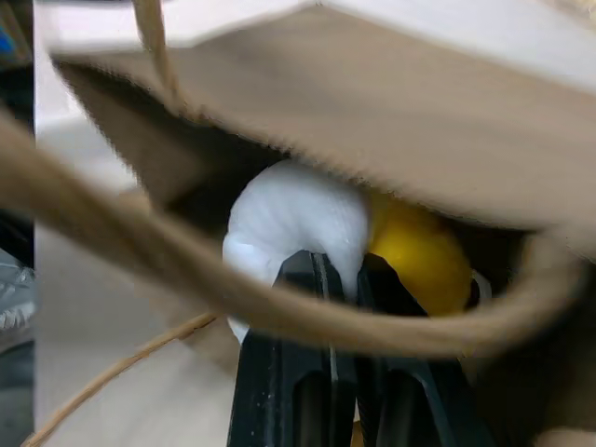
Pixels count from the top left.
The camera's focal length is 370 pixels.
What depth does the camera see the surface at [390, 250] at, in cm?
Around 9.9 cm.
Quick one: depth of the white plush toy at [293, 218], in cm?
Around 8.7 cm.
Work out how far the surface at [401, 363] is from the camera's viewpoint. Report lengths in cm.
Around 6.0 cm.
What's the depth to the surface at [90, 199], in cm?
Around 7.6 cm.
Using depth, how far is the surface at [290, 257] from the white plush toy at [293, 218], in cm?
Around 1.0 cm.
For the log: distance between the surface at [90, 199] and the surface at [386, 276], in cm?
Around 6.3 cm.
